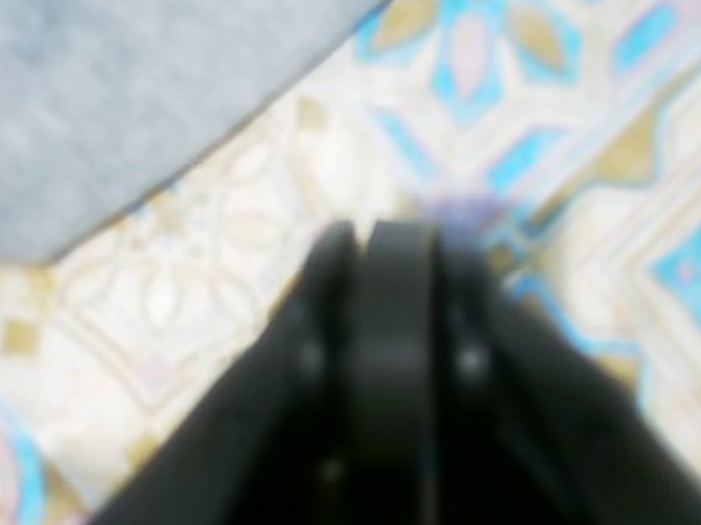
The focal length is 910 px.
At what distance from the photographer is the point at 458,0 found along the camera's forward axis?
8.01 inches

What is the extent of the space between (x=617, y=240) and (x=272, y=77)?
0.272 feet

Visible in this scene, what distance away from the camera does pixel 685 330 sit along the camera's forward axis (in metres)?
0.20

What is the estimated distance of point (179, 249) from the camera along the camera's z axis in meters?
0.19

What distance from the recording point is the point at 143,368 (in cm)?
18.7

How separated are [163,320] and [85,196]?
2.9cm

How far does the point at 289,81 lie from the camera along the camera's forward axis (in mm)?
197

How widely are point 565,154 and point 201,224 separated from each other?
8.1 cm

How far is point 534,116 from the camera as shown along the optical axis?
20.2 cm

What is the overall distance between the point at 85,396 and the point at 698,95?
15.0 cm

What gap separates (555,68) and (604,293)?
0.05 metres

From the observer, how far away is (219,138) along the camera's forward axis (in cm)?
19.4

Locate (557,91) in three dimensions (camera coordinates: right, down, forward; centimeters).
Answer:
(4.6, -3.8, 20.3)

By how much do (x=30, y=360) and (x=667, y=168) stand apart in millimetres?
143

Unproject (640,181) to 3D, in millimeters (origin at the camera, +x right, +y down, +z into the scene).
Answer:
(65, -18, 203)

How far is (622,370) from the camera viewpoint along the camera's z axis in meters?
0.20

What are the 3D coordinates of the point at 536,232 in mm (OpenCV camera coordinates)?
(41, -6, 199)

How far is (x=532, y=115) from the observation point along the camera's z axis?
0.663 feet
